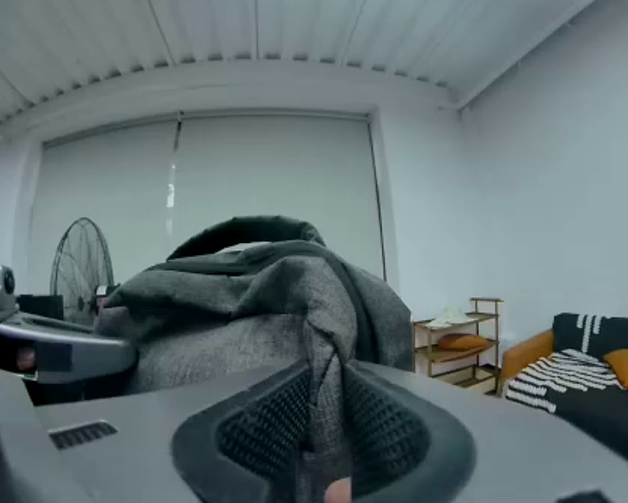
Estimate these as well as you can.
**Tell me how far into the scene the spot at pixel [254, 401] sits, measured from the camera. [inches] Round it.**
3

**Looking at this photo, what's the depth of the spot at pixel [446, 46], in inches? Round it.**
61

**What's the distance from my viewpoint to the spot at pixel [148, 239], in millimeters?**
1855

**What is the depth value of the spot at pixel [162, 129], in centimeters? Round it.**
195

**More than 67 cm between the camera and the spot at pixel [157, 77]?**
Yes

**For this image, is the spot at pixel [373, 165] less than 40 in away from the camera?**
No

